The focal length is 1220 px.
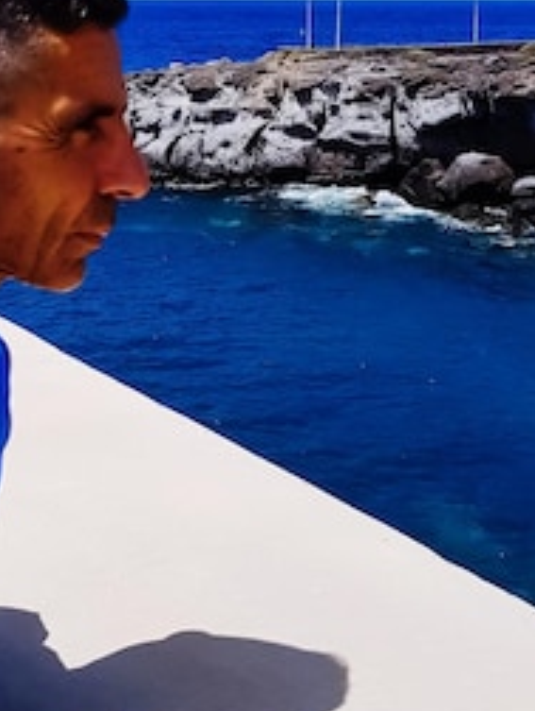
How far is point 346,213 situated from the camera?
3409 centimetres

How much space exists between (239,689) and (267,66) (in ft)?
132

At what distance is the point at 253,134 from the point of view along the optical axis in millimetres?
38457

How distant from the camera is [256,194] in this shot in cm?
3686

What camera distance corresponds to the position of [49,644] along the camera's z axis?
255cm

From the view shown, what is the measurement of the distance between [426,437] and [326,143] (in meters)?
21.1

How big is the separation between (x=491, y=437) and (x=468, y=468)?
1.39 meters

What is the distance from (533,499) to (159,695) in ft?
45.6

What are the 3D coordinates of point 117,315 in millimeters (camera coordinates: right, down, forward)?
(-3012, -825, 24558)

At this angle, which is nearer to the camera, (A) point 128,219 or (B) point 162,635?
(B) point 162,635

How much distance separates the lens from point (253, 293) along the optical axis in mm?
26228

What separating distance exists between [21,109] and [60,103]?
0.19 ft

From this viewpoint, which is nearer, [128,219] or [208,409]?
[208,409]

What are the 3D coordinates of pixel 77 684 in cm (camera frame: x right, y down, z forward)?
(-36, 61, 242)

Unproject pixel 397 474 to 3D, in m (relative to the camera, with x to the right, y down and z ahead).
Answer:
(1.72, 1.53, 16.58)

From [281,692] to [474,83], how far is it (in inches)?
1325

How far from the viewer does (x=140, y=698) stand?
2.38 metres

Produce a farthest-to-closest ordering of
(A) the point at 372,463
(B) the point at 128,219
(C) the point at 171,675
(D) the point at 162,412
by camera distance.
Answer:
1. (B) the point at 128,219
2. (A) the point at 372,463
3. (D) the point at 162,412
4. (C) the point at 171,675

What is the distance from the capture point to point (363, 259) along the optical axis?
2923 centimetres

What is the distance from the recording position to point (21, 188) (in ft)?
5.88

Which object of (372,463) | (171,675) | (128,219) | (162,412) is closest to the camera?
(171,675)

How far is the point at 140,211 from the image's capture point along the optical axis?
115 feet
